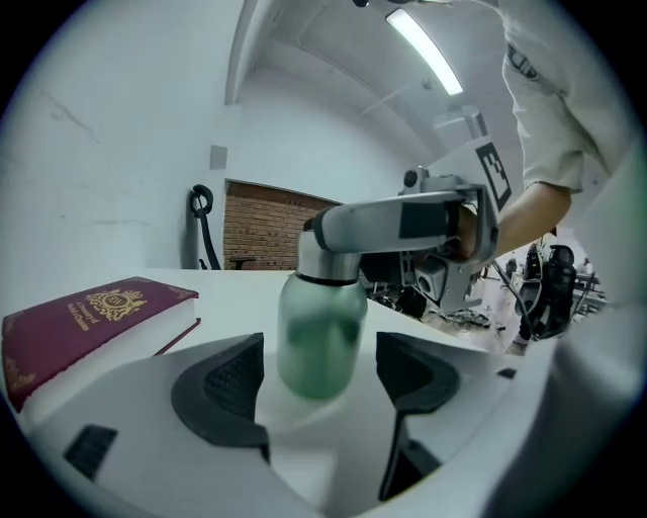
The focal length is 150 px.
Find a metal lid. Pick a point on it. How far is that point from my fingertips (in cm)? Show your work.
Where the fingertips would meet: pixel (334, 328), depth ~ 11.0 cm
Metal lid: pixel (315, 263), depth ~ 9.4 cm
Ahead = object depth - fingertip depth = 9.4 - 11.0 = -1.6 cm
Right of the fingertips ~ -1.3 cm
Down from the fingertips ~ -5.0 cm
Total distance = sqrt(ahead**2 + right**2 + down**2) = sqrt((-1.6)**2 + (-1.3)**2 + (-5.0)**2) = 5.4 cm
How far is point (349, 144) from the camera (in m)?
1.978
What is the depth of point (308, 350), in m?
0.092
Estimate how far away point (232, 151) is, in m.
1.246
